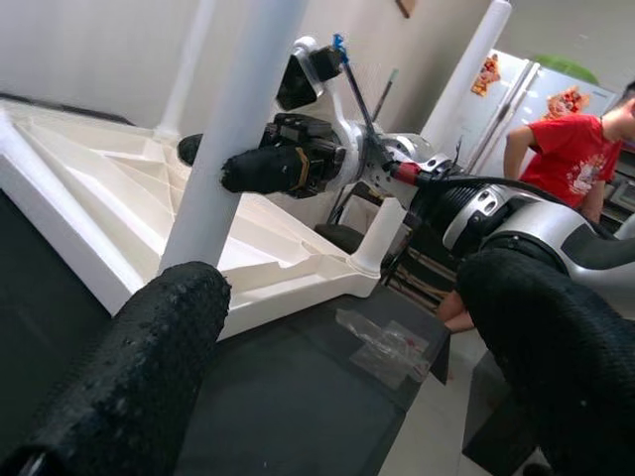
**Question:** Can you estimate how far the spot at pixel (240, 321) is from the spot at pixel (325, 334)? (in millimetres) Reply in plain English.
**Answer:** approx 131 mm

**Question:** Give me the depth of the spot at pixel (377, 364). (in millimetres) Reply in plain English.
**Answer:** Maybe 458 mm.

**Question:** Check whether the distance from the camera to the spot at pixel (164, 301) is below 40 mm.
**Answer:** No.

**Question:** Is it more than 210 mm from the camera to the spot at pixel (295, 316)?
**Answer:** Yes.

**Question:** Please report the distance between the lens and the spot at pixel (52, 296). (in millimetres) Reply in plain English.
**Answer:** It's about 307 mm away.

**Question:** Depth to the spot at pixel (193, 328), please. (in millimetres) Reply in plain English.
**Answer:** Depth: 80 mm.

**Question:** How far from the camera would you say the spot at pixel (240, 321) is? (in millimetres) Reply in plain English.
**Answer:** It's 372 mm away.

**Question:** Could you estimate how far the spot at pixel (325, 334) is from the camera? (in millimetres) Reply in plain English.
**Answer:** Estimated at 470 mm.

